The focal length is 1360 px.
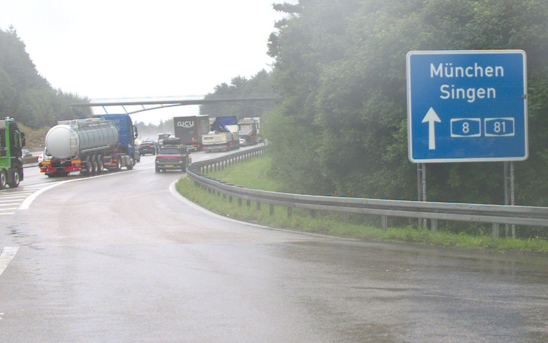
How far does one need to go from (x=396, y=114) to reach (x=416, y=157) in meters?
1.27

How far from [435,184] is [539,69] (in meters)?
3.98

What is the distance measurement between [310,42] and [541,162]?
782 inches

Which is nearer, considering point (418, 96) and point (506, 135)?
point (506, 135)

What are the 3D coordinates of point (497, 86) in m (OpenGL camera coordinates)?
(4.60, 1.74, -28.03)

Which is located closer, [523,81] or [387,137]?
[523,81]

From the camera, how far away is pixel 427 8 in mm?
34033

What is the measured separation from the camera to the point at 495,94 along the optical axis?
92.1 feet

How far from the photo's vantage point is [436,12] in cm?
3333

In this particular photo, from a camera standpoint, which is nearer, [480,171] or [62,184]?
[480,171]

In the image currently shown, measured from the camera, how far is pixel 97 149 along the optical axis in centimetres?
7942

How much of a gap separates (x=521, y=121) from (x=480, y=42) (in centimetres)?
454

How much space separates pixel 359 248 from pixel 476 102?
3.83 metres

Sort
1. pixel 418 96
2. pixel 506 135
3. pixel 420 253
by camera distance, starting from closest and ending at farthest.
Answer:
pixel 420 253 < pixel 506 135 < pixel 418 96

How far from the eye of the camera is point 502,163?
3325 cm

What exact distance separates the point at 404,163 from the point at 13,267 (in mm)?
17050

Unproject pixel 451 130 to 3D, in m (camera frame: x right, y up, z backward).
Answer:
(3.65, 0.82, -27.94)

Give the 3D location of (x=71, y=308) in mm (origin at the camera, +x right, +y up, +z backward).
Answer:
(-2074, -1394, -13963)

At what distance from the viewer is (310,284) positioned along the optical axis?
17062 millimetres

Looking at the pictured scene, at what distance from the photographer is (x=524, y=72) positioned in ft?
92.2

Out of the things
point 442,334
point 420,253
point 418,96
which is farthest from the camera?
point 418,96

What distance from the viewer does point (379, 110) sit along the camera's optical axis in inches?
1334

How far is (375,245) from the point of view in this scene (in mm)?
24805
